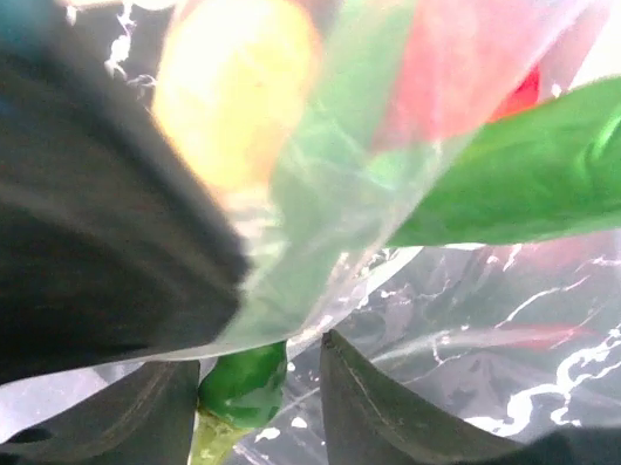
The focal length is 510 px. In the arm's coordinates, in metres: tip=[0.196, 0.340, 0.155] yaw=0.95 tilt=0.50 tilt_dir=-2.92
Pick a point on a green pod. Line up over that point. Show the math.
Green pod: pixel (240, 385)
Spot straight below the gripper: (258, 338)
Offset right in the image ~ 0.004 m
Offset up in the image ~ 0.003 m
Image right, in the arm's axes = (cos(yaw), sin(yaw)) = (cos(0.95), sin(0.95)) = (0.582, 0.813)
Image up, in the arm's axes = (-sin(yaw), cos(yaw)) = (-0.813, 0.582)
Move = offset right * image right + offset up * image up = 0.004 * (0.582, 0.813) + 0.003 * (-0.813, 0.582) = (0.000, 0.005) m
Target = tip + move = (0.196, 0.340) + (0.000, 0.005) = (0.196, 0.345) m
Length of the move = sqrt(0.000**2 + 0.005**2) = 0.005 m
Lined up before moving (within 0.02 m)? 0.005 < 0.02, so yes
